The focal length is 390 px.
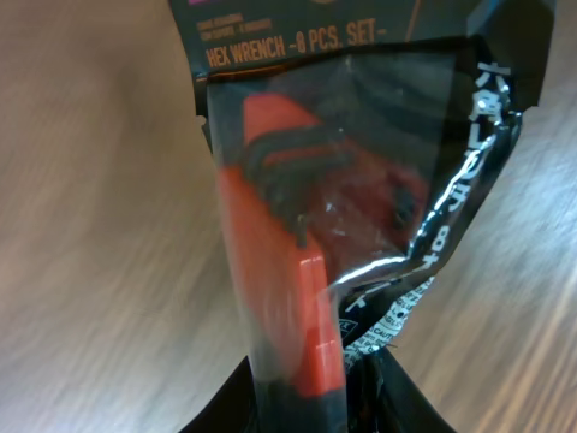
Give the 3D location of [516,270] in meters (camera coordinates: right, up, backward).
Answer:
(0.084, -0.020, -0.136)

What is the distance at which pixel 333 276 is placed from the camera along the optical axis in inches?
2.59

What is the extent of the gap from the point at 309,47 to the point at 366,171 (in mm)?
26

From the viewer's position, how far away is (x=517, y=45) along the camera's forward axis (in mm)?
68

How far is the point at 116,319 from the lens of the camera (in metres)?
0.134

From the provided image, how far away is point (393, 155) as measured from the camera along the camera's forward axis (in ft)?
0.235

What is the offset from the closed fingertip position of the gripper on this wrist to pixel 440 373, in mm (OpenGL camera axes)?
(47, -22, -42)

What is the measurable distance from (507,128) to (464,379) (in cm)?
10.4

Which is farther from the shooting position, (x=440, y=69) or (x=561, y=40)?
(x=561, y=40)

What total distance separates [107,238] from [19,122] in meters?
0.047

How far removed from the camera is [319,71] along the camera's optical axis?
0.241ft

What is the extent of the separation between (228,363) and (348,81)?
0.336 feet

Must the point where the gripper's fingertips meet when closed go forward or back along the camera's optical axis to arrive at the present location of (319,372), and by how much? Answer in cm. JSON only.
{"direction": "back", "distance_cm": 3.2}

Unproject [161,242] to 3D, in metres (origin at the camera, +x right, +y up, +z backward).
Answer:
(-0.042, -0.009, -0.135)

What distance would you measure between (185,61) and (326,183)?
9.1 cm

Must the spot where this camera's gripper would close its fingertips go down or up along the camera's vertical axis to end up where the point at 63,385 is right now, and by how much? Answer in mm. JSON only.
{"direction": "down", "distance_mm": 21}

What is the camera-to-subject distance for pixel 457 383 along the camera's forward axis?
0.447 feet

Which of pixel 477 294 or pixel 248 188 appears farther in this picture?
pixel 477 294

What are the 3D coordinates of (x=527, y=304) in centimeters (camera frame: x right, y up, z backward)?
(8.8, -3.2, -13.5)

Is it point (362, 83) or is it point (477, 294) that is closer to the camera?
point (362, 83)

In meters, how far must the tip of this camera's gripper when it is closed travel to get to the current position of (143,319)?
0.069

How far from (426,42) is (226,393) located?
0.073 metres

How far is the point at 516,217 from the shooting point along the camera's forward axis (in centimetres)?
13.6

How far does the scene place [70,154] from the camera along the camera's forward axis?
135 mm

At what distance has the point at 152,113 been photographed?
0.443 ft
